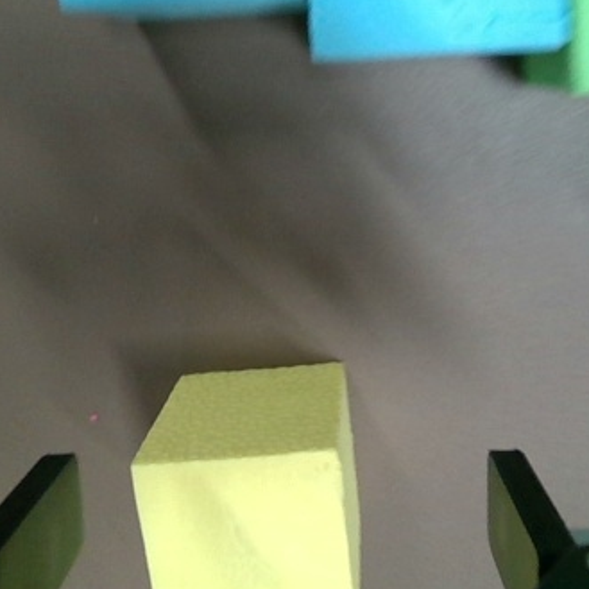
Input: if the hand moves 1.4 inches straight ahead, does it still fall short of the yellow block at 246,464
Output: no
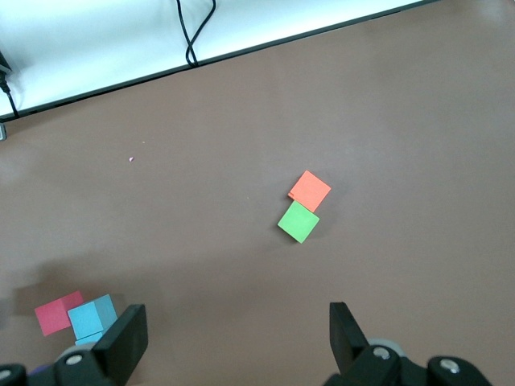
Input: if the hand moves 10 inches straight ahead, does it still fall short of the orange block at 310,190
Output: yes
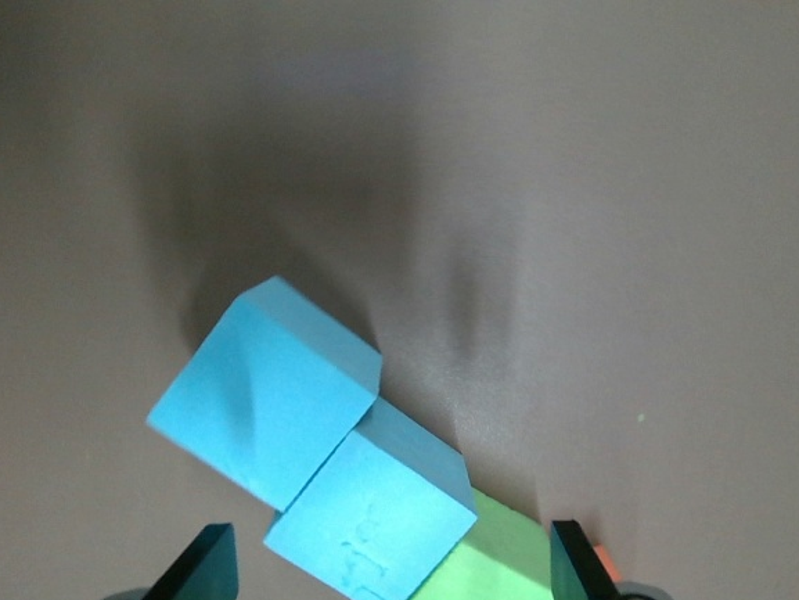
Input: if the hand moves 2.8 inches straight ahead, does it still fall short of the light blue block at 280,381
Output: no
